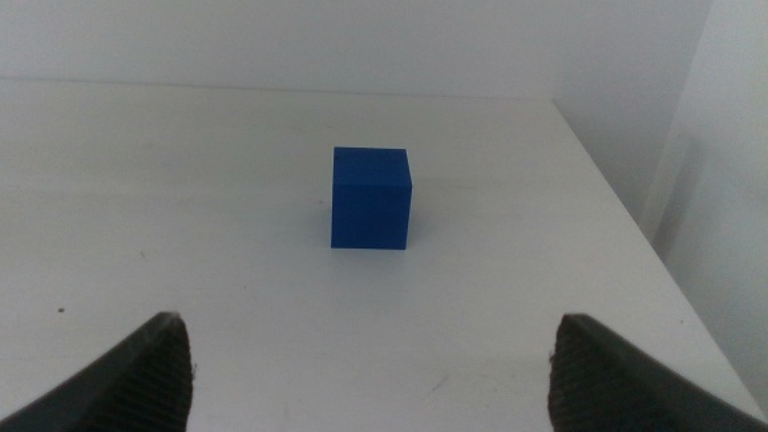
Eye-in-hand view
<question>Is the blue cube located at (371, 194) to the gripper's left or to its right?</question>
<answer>Right</answer>
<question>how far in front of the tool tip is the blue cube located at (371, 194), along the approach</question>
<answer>25.5 centimetres</answer>
